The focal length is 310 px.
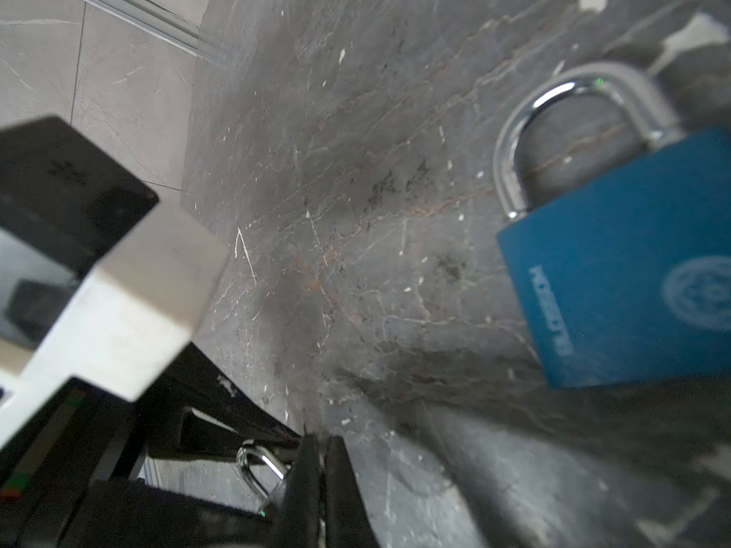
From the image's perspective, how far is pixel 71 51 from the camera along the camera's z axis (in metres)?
0.463

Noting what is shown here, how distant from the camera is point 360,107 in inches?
5.67

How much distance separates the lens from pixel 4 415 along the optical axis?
54mm

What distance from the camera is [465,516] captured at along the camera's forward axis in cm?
9.1

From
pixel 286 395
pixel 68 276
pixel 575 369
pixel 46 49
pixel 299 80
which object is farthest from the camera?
pixel 46 49

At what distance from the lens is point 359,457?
0.123 m

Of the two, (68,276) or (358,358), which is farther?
(358,358)

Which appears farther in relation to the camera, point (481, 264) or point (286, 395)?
point (286, 395)

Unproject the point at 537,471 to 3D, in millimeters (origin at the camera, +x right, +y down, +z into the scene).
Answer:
(40, 44, 80)

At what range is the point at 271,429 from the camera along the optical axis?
13.1 cm

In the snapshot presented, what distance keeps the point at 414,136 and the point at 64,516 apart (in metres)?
0.157

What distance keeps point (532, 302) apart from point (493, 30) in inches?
3.13

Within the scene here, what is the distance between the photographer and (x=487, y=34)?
0.101m

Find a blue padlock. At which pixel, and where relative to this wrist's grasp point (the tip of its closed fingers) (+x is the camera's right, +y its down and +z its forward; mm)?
(643, 265), offset (61, -52, -34)

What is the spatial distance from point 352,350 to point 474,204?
0.072 meters

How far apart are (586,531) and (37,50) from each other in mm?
797

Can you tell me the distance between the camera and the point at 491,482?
0.087 meters

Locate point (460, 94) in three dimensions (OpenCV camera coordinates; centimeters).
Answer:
(3.0, -5.5, 10.6)
